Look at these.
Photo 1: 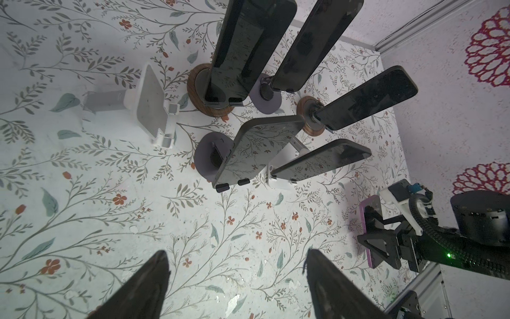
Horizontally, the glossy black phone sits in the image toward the right.
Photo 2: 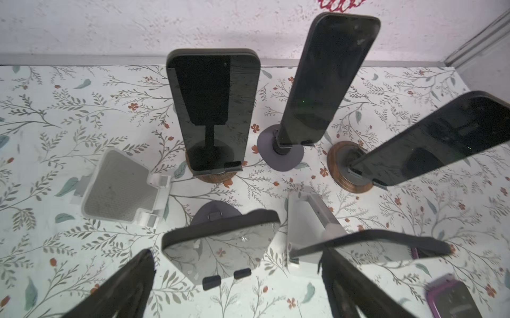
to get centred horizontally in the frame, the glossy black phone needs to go left.
